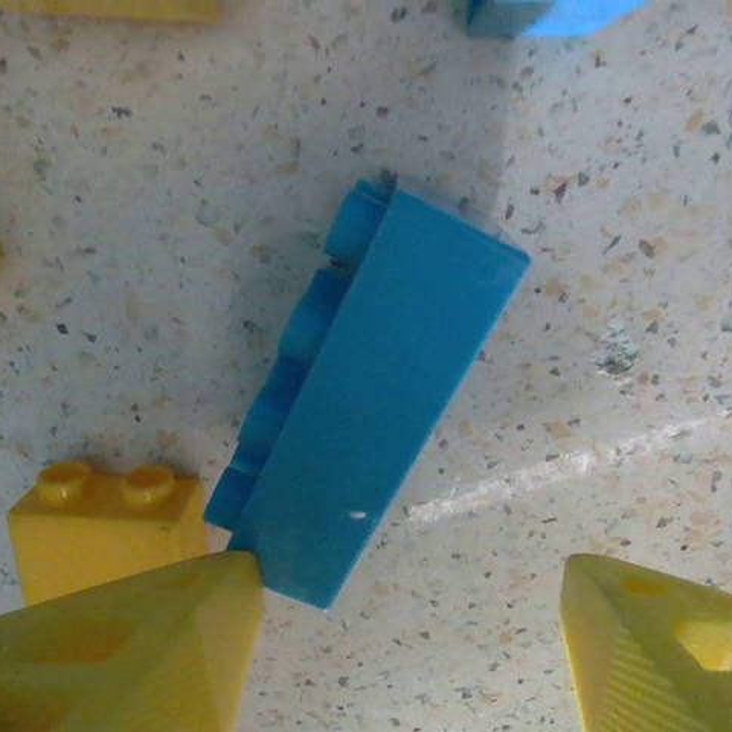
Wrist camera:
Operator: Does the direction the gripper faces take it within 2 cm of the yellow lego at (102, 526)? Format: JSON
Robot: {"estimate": false}
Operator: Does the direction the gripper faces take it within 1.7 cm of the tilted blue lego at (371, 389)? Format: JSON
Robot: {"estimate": false}
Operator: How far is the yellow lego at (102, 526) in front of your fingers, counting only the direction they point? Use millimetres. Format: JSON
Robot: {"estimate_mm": 14}
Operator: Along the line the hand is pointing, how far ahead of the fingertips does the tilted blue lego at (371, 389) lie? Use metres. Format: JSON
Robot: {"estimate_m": 0.008}
